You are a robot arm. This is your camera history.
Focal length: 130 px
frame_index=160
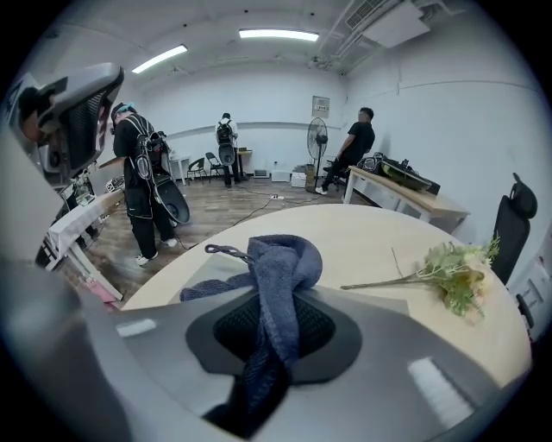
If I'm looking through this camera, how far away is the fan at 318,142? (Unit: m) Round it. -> 2.3
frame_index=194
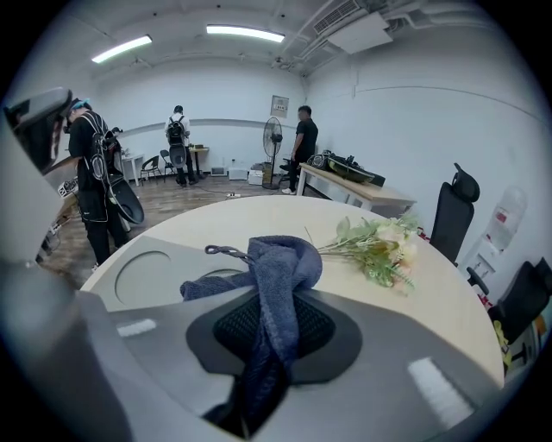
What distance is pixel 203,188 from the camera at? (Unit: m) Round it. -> 2.5
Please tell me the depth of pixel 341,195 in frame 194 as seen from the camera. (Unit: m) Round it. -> 2.3
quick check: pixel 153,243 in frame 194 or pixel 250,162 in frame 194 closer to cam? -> pixel 153,243 in frame 194
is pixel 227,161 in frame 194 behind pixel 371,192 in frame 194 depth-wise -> Yes.
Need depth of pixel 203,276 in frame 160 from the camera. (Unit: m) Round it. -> 0.2
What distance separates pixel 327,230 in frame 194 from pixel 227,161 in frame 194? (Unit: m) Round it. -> 3.9
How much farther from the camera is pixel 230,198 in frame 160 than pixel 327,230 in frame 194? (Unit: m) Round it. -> 2.1
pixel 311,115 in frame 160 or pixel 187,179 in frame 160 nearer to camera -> pixel 311,115 in frame 160
